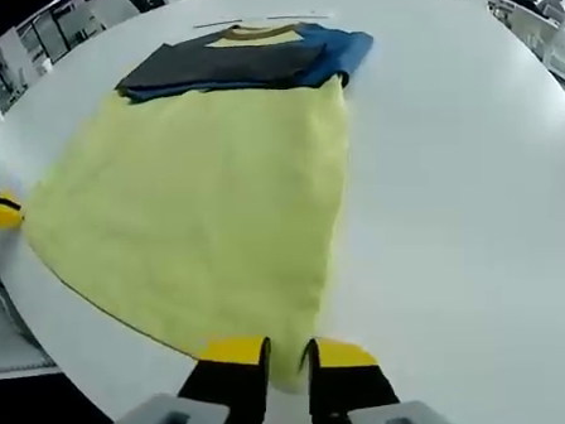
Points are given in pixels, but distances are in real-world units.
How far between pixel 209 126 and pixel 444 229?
19.7cm

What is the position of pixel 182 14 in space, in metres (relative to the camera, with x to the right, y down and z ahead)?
(-0.310, -0.608, 0.607)

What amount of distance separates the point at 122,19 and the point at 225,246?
2.15 metres

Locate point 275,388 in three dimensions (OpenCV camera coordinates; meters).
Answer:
(-0.003, 0.083, 0.105)

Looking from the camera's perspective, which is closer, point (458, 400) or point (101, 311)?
point (458, 400)

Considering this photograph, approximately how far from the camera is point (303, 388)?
0.340 feet

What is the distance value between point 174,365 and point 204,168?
135mm

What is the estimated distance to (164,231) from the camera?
16.4 cm

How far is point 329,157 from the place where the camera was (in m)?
0.17

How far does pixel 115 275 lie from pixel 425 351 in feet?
0.63

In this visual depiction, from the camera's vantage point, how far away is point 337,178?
16.6 centimetres

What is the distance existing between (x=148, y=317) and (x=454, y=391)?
6.75 inches

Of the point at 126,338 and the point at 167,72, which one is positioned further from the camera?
the point at 167,72

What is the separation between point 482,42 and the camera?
11.71 inches

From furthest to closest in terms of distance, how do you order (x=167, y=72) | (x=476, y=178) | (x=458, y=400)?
(x=167, y=72), (x=476, y=178), (x=458, y=400)

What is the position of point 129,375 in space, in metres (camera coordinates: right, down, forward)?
(-0.089, 0.094, 0.114)

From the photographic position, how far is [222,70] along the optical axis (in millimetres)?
271

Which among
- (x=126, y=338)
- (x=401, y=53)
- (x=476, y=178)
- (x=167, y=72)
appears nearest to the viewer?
(x=126, y=338)

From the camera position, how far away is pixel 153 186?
189 mm

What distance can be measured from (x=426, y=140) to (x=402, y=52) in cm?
17.7

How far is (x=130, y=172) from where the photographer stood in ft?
0.67

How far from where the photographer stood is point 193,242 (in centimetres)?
15.5

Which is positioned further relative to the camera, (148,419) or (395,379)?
(395,379)
